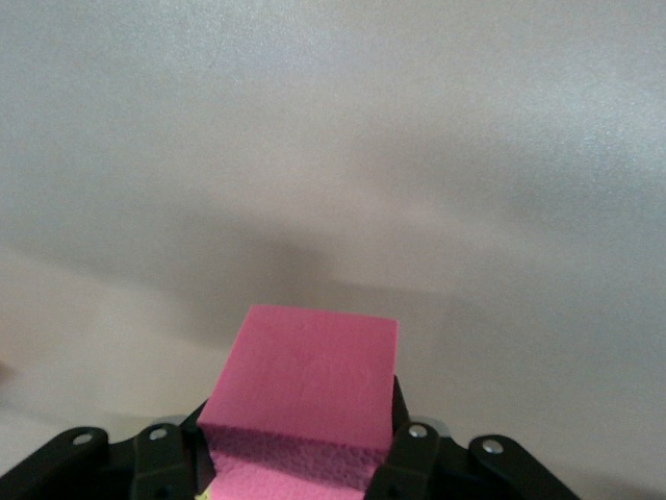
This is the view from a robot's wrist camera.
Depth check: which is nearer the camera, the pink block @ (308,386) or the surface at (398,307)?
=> The pink block @ (308,386).
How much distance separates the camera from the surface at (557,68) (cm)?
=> 16.8 centimeters.
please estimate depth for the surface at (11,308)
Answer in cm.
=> 25.2 centimeters.
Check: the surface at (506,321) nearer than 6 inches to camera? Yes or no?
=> No.
